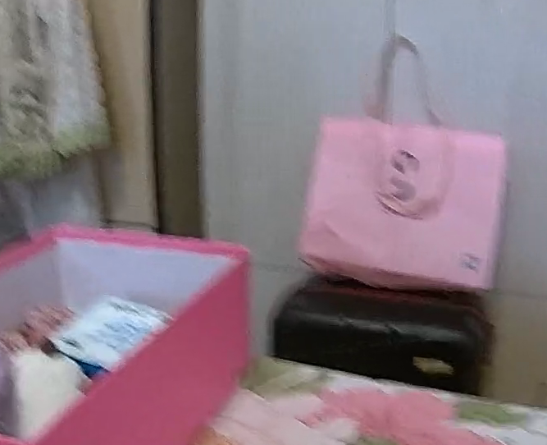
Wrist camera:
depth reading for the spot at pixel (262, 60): 110.1 cm
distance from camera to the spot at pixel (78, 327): 46.6 cm
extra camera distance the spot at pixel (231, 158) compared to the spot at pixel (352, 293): 15.8 cm
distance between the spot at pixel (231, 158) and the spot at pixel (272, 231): 16.3 cm
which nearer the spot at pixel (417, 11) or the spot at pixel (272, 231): The spot at pixel (417, 11)
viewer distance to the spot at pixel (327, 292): 101.4 cm
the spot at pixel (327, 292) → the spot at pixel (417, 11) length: 51.1 cm
